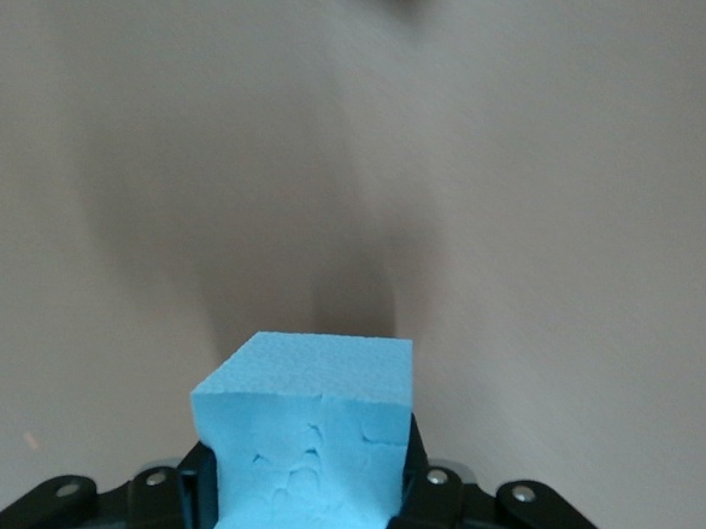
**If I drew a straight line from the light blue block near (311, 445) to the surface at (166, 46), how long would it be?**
16.3 centimetres

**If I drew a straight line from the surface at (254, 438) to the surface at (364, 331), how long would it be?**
7.7 centimetres

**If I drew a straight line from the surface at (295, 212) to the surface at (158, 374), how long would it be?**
9.6 centimetres

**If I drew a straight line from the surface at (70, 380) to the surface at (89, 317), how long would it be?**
3.2 centimetres

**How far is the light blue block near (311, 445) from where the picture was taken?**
12.5 centimetres

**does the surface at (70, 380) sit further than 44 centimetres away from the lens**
No

